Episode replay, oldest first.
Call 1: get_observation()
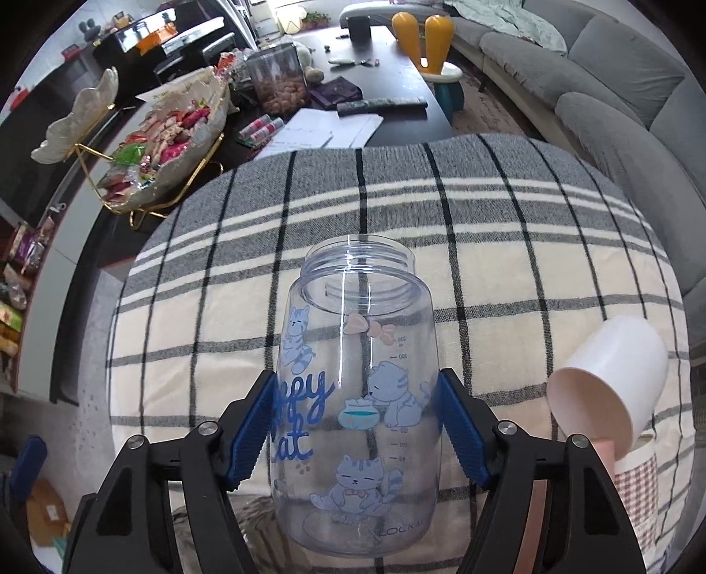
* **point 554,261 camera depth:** 15.7 centimetres
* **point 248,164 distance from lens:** 23.1 centimetres
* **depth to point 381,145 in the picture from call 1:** 34.5 centimetres
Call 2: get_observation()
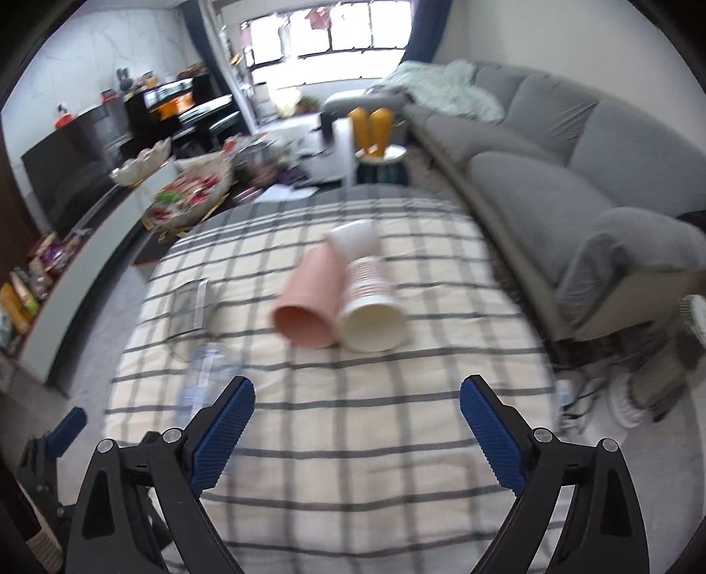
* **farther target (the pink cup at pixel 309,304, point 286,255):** Point 286,255
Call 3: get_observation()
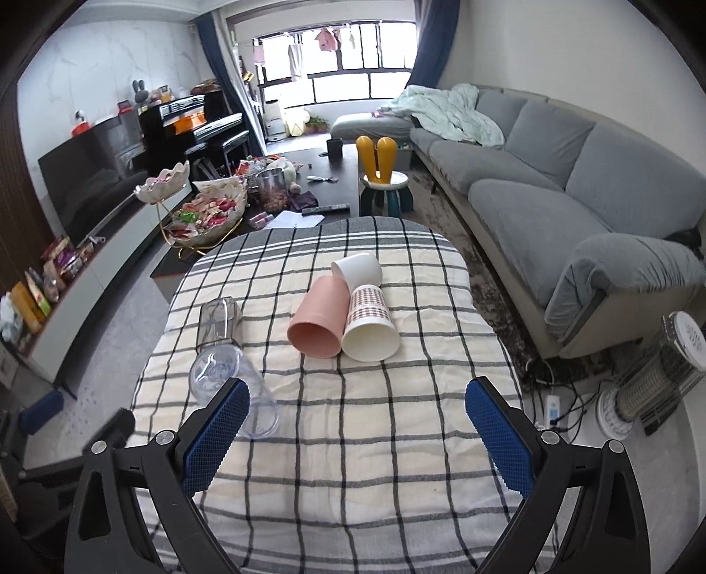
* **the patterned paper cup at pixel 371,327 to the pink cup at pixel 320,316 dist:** 6.3 centimetres
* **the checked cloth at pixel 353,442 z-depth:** 28.3 centimetres
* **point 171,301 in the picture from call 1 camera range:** 18.5 centimetres
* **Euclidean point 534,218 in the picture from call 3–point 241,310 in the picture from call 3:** 91.2 centimetres
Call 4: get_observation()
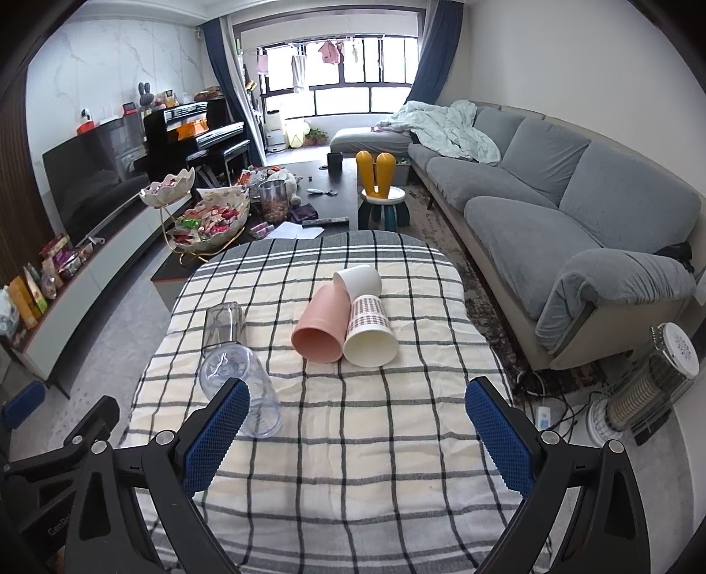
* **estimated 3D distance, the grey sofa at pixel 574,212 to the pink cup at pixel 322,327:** 136.7 centimetres
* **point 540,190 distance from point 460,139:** 81.1 centimetres
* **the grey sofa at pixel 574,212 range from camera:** 96.8 centimetres
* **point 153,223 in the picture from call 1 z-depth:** 35.7 centimetres
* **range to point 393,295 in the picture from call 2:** 26.3 centimetres
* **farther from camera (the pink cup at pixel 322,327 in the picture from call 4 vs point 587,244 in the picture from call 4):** Point 587,244 in the picture from call 4
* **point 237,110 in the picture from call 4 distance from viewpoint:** 248.2 centimetres
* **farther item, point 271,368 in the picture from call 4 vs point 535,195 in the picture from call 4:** Point 535,195 in the picture from call 4
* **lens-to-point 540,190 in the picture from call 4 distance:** 122.7 centimetres
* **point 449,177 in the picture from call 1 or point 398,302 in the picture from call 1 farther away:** Point 449,177 in the picture from call 1
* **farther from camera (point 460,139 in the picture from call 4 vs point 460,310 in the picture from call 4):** Point 460,139 in the picture from call 4
